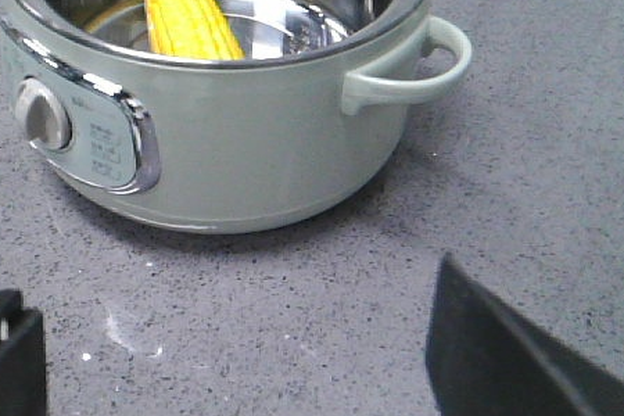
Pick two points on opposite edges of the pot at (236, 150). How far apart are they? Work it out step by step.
Real span ~ 21.9 cm
Opposite edges: (9, 74), (428, 14)
Apparent span = sqrt((428 - 9)**2 + (74 - 14)**2) = 423 px
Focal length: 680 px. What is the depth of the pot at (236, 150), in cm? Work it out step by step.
Depth = focal length * real span / apparent span = 680 * 21.9 / 423 = 35.2 cm
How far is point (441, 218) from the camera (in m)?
0.417
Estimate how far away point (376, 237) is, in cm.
40.5
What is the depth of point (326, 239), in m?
0.404
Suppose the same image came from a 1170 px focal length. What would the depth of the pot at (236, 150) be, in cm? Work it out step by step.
Depth = focal length * real span / apparent span = 1170 * 21.9 / 423 = 60.6 cm
